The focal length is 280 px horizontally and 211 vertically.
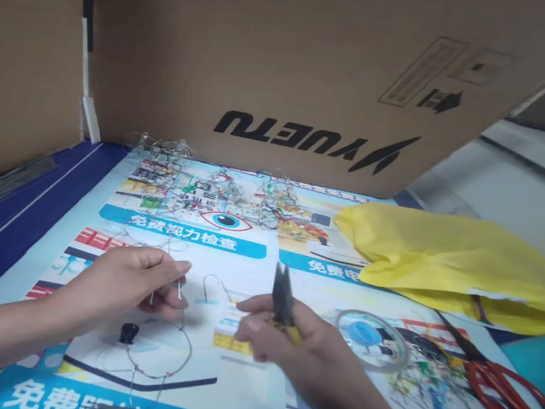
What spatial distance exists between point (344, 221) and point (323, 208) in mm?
67

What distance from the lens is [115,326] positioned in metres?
0.229

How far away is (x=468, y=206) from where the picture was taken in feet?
2.709

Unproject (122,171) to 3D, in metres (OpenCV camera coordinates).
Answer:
(-0.252, -0.081, 0.446)

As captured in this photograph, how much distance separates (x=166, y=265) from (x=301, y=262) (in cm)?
25.6

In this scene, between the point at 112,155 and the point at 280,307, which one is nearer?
the point at 280,307

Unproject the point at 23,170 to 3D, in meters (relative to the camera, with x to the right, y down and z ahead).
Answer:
(-0.361, -0.074, 0.338)

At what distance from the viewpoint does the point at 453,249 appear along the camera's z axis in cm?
49.2

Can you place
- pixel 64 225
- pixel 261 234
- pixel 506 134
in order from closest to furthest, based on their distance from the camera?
1. pixel 64 225
2. pixel 261 234
3. pixel 506 134

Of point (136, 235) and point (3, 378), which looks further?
point (136, 235)

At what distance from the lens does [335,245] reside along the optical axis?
514 mm

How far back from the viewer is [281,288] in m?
0.230

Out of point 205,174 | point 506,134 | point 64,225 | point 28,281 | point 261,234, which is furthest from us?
point 506,134

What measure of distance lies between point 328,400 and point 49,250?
0.306 meters

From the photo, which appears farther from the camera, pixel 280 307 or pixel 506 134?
pixel 506 134

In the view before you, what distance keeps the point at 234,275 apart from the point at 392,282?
0.215 m

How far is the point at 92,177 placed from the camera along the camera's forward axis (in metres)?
0.406

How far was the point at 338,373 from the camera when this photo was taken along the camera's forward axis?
0.197 meters

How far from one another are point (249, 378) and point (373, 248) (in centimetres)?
31.0

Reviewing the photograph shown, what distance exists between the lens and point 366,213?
562 millimetres

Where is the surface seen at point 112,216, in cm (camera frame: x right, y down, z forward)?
(-21.5, 2.0, 34.9)

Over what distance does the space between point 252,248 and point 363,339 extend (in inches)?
7.19

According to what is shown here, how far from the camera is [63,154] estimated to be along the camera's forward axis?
1.387ft
